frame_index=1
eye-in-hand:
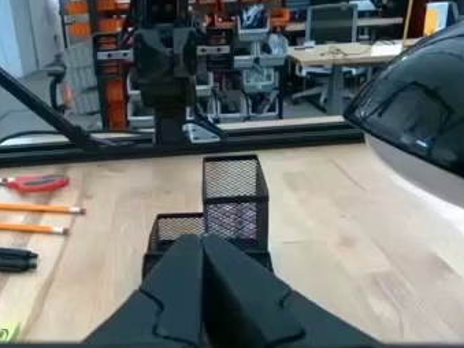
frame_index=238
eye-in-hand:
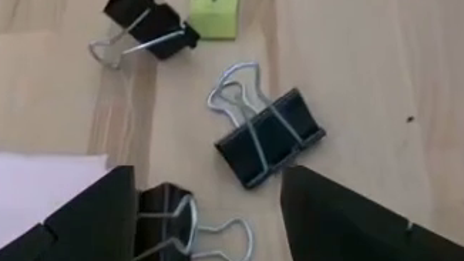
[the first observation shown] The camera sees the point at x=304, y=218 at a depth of 0.54 metres.
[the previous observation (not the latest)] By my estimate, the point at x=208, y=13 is 2.16 metres from the camera.
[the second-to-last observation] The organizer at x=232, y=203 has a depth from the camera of 0.37 metres.
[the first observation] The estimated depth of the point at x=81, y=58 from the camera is 2.58 metres.
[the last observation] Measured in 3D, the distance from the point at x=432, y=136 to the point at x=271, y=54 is 0.06 metres.
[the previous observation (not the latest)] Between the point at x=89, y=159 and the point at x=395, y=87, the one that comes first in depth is the point at x=395, y=87.
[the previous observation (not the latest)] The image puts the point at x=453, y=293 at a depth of 0.42 metres.
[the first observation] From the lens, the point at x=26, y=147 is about 0.75 metres away.
